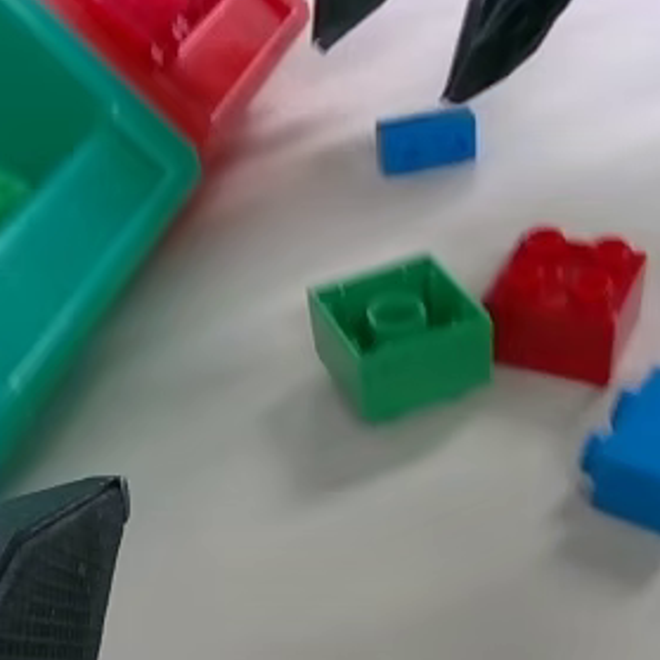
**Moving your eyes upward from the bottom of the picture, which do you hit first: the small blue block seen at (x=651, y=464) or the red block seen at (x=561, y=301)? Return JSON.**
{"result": "the small blue block"}

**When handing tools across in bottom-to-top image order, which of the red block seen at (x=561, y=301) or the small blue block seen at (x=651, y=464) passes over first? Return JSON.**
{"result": "the small blue block"}

